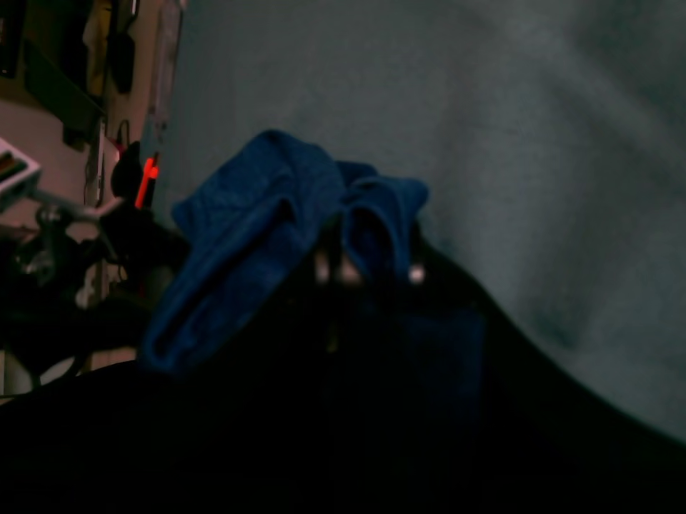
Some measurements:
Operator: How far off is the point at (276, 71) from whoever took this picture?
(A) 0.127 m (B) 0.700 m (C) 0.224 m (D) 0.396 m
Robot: (C)
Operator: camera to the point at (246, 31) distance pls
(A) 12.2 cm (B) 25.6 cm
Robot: (B)
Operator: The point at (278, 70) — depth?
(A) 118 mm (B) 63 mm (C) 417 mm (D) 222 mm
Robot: (D)
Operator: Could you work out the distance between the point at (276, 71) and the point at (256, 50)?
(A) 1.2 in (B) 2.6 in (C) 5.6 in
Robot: (A)
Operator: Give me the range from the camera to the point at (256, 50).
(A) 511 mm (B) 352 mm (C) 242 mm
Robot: (C)
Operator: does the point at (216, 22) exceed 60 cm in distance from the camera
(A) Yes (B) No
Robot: (B)
